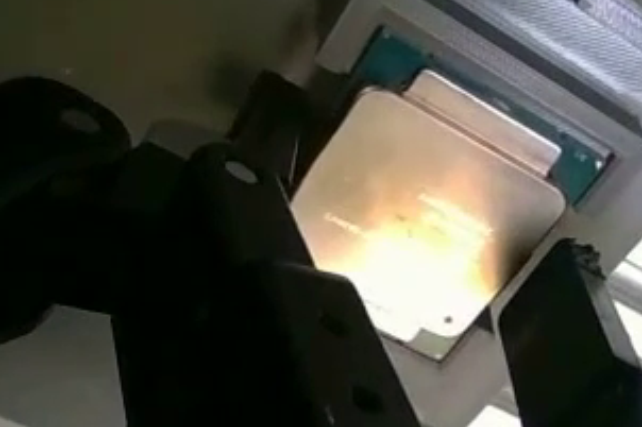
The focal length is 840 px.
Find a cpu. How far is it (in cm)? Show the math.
Pixel: (426, 228)
Endpoints: (319, 157), (505, 284)
Span in pixels = √((505 - 319)² + (284 - 157)²) = 225 px
Actual span ≈ 4.1 cm
Distance = focal length × actual span / span in pixels = 840 × 4.1 / 225 = 15.3 cm
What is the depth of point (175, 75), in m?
0.147
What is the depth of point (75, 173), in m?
0.105
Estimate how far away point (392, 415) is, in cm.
8.0
